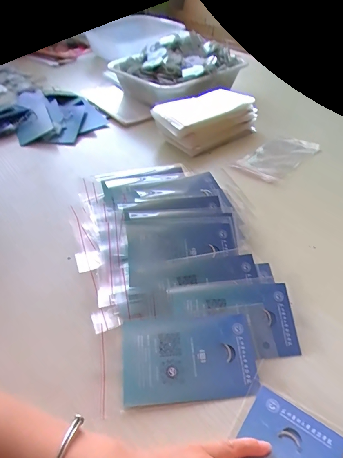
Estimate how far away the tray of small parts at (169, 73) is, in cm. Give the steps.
Edge pixels: (122, 89), (244, 60)
Actual span ≈ 33.5 cm
Span in the image = √((244 − 122)² + (89 − 60)²) = 125 px
Focal length ≈ 320 px
Depth = focal length × actual span ÷ span in the image = 320 × 33.5 ÷ 125 = 85.8 cm
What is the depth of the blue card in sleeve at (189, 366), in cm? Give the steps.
Edge pixels: (122, 365), (256, 357)
Actual span ≈ 13.9 cm
Span in the image = √((256 − 122)² + (365 − 357)²) = 134 px
Depth = focal length × actual span ÷ span in the image = 320 × 13.9 ÷ 134 = 33.2 cm
